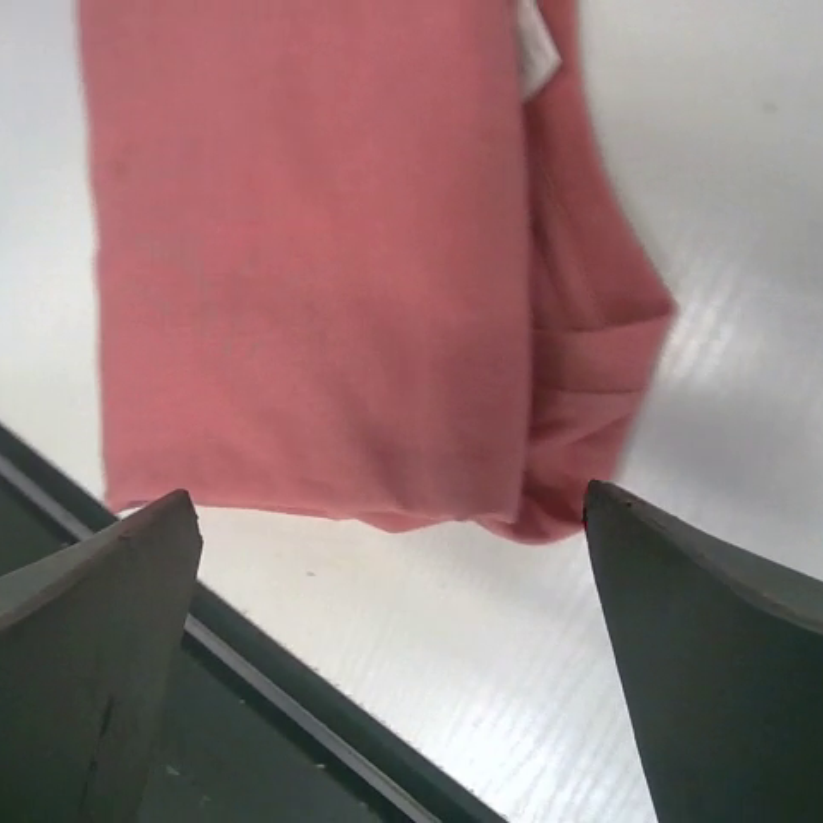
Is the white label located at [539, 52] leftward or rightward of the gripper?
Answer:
right
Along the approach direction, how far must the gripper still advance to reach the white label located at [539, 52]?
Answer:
about 0.155 m
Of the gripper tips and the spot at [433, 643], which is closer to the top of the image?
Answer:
the gripper tips
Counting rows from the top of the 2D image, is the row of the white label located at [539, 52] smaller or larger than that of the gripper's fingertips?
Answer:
smaller
